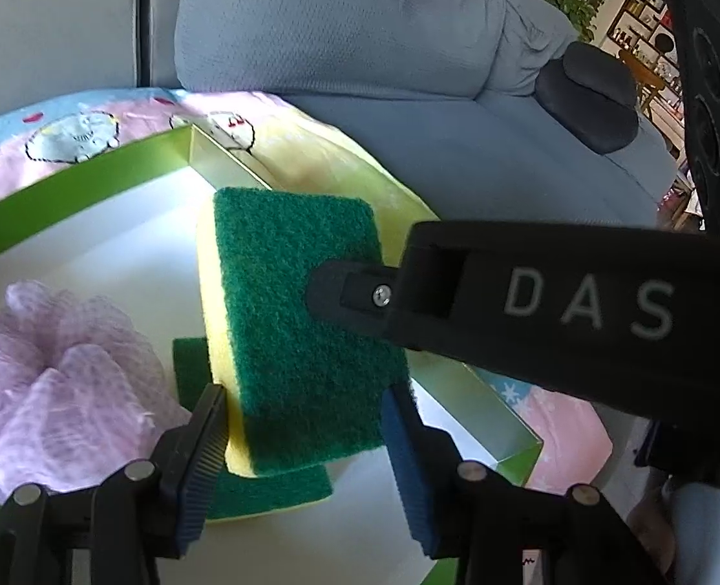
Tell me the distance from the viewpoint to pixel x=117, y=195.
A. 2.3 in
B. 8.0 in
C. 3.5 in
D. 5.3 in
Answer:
B. 8.0 in
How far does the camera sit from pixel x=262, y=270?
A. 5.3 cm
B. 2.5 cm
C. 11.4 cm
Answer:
C. 11.4 cm
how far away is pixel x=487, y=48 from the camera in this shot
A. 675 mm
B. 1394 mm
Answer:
A. 675 mm
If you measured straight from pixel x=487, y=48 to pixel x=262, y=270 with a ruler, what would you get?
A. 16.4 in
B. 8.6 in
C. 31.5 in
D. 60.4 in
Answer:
C. 31.5 in
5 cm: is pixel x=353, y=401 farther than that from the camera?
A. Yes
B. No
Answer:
A. Yes
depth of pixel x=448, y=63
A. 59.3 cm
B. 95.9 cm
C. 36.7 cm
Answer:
A. 59.3 cm
